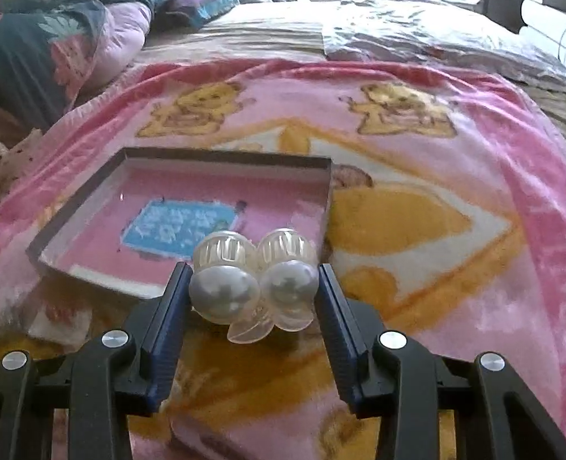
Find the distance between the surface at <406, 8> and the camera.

120.8 centimetres

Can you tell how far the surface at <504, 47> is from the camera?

80.2 centimetres

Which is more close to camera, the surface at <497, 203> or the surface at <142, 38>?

the surface at <497, 203>

